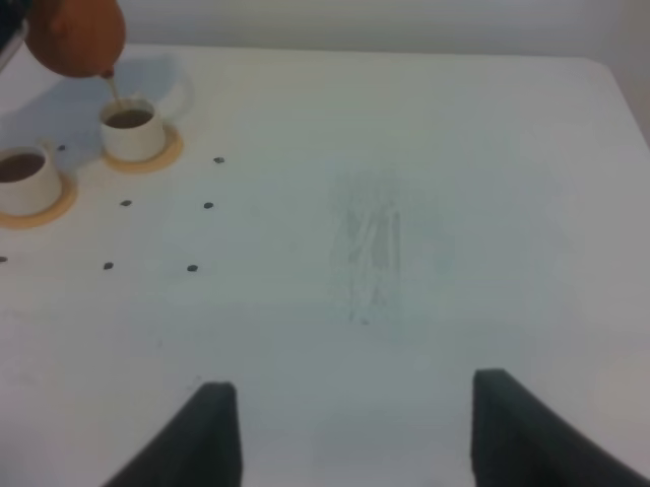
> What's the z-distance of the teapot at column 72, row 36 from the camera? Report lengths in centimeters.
44.1
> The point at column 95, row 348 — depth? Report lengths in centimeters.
41.9
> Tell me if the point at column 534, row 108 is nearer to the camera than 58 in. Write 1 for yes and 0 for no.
1
